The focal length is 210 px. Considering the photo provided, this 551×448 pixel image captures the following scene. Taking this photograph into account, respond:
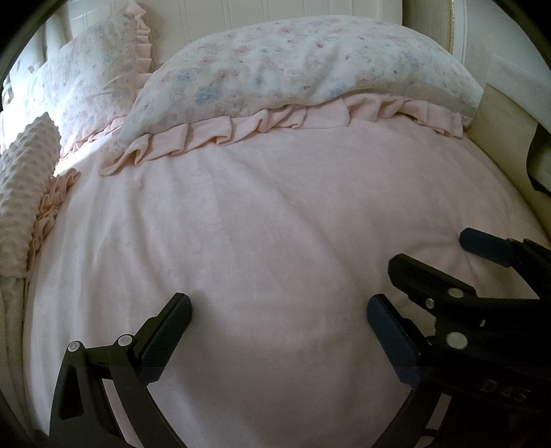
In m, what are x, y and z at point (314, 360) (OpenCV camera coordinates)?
(0.017, 0.057, 0.080)

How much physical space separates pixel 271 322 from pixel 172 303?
0.05 meters

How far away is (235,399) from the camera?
6.9 cm

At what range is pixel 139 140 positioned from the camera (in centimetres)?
17.8

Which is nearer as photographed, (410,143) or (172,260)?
(172,260)

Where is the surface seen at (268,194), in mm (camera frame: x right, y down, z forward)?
(-6, -26, 142)

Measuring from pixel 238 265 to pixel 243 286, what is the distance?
1.3 cm

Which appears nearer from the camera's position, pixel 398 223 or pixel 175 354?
pixel 175 354

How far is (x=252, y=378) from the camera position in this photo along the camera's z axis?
76 millimetres

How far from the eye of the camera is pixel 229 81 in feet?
0.59

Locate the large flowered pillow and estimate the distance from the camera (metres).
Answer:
[303,72], 0.185 metres

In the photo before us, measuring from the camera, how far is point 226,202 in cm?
14.0

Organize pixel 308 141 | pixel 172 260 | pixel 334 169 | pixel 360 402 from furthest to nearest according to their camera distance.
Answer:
pixel 308 141
pixel 334 169
pixel 172 260
pixel 360 402

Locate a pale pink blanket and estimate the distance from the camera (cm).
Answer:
(275, 214), 13.2 cm

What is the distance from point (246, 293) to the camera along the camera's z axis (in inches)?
4.00

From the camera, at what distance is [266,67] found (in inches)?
7.31

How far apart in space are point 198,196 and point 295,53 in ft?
0.69

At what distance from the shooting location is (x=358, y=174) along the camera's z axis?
153 millimetres

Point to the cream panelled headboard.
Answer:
(293, 13)

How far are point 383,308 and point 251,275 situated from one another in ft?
0.22
